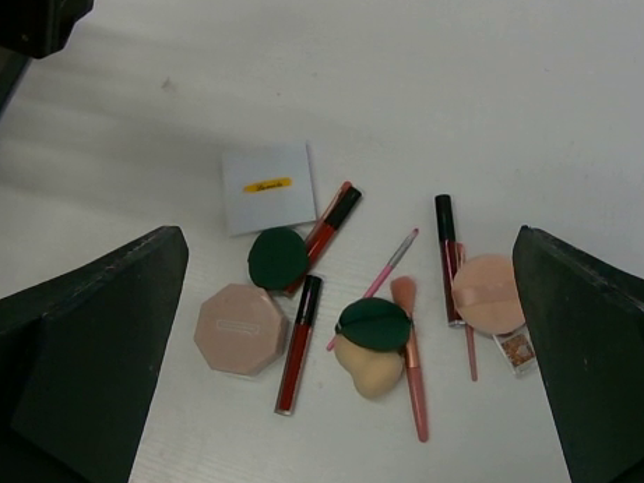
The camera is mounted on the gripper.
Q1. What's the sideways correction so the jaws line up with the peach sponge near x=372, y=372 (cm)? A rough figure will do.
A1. It comes to 2 cm to the right.

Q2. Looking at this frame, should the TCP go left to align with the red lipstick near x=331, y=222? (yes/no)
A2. Yes.

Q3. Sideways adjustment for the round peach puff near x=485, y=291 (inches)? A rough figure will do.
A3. Should be 4 in to the right.

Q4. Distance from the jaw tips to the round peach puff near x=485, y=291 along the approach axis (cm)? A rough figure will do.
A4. The round peach puff near x=485, y=291: 11 cm.

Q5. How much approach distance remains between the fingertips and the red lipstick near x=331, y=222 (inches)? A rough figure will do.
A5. Close to 7 in.

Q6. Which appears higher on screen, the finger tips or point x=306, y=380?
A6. In the frame, the finger tips appear higher than point x=306, y=380.

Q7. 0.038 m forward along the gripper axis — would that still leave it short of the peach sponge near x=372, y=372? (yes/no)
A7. Yes.

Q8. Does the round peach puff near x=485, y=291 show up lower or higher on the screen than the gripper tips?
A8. In the photo, the round peach puff near x=485, y=291 appears lower than the gripper tips.

